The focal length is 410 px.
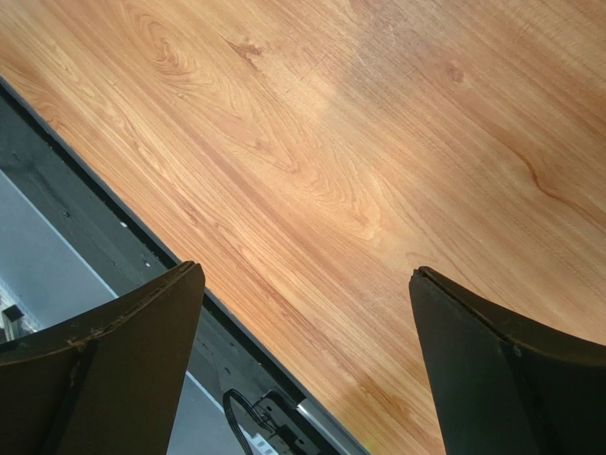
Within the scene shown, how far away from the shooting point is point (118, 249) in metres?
0.412

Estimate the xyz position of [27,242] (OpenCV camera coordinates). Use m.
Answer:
(-0.382, 0.021, 0.564)

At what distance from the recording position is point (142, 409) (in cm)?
9.9

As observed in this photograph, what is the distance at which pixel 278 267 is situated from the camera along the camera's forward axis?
287 millimetres

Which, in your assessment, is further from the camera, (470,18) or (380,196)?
(380,196)

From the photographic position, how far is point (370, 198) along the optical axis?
0.712ft

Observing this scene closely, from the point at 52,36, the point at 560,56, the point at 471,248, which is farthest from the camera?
the point at 52,36

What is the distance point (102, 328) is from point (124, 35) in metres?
0.249

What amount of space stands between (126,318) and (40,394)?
0.102 feet

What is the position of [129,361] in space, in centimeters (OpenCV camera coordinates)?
(-3.9, 3.0, 9.3)

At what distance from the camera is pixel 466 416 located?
0.097 meters

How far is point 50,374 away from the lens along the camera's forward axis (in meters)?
0.065

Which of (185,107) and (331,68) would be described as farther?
(185,107)

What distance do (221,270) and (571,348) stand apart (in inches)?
11.16

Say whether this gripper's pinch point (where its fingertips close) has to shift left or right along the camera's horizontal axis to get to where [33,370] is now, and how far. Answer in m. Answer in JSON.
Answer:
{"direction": "left", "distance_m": 0.041}

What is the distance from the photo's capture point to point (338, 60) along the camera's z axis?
19.3cm

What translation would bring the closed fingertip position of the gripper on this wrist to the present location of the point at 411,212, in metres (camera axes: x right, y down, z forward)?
(0.054, -0.024, 0.058)

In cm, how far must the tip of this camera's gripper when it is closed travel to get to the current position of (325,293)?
12.6

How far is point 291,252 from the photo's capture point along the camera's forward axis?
0.272m

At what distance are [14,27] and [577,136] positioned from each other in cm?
42.1

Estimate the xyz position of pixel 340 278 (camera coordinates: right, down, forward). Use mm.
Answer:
(24, 32, 257)

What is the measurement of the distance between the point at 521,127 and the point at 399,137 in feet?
0.172

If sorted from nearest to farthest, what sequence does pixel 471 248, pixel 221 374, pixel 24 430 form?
pixel 24 430 → pixel 471 248 → pixel 221 374

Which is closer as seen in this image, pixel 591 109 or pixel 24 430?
pixel 24 430

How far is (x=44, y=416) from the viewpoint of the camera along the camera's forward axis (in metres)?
0.064

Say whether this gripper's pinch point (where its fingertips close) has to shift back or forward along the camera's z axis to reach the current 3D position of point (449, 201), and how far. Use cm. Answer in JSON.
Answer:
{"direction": "forward", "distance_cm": 4.3}

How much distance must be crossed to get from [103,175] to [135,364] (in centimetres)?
31.9
